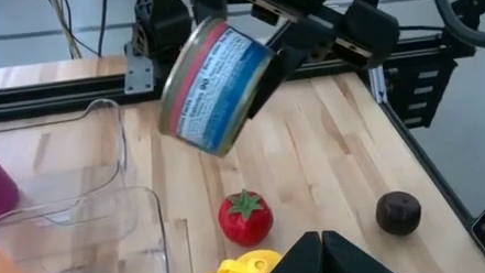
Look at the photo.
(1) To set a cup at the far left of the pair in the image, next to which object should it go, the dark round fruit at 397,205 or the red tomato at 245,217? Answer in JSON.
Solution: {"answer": "the red tomato"}
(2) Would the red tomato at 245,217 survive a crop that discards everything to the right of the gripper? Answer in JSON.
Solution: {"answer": "yes"}
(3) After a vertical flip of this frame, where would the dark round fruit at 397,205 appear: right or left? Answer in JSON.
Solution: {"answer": "right"}
